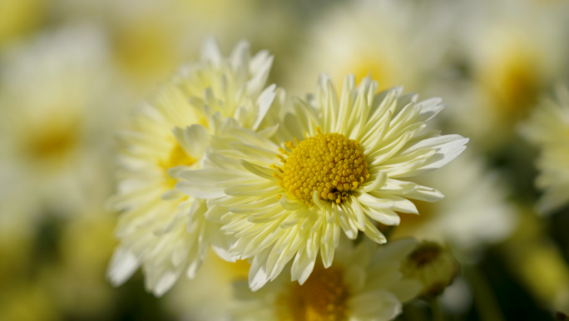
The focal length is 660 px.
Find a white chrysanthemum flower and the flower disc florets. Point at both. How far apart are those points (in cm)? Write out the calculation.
White chrysanthemum flower: pixel (322, 175), depth: about 11.4 cm
Flower disc florets: pixel (324, 168), depth: about 11.4 cm
Difference across the image: about 0.1 cm
Depth difference = 11.4 - 11.4 = 0.0 cm
Distance = sqrt(difference across the image^2 + depth difference^2) = sqrt(0.1^2 + 0.0^2) = 0.1 cm
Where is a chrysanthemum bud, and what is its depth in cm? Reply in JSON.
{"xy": [431, 268], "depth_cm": 12.3}
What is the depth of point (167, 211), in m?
0.127
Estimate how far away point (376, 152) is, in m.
0.114
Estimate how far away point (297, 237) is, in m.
0.108
